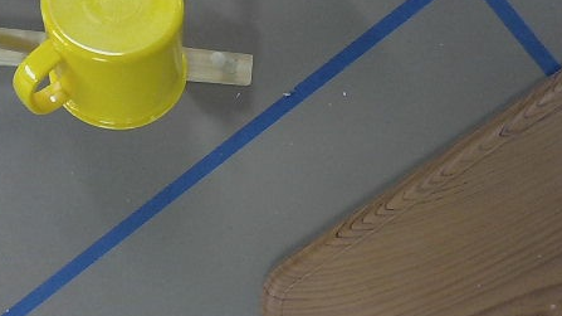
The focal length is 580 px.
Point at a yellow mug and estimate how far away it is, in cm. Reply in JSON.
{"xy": [110, 57], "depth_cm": 26.5}
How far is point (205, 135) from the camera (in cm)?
37.9
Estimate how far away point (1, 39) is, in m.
0.30
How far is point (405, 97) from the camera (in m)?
0.36
